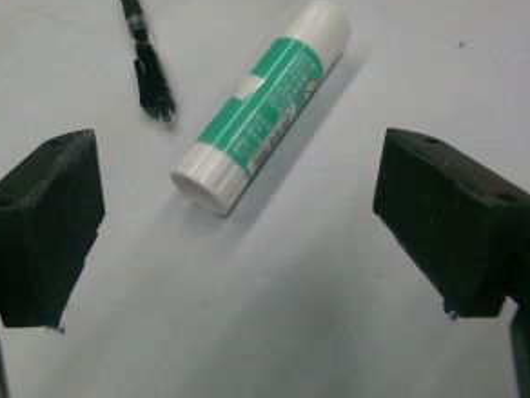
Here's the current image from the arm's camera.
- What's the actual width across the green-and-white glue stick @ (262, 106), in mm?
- around 25 millimetres
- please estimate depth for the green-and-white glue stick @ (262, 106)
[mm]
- around 145 millimetres
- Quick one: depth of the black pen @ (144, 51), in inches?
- around 8.3 inches
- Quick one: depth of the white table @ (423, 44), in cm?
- around 16.7 centimetres
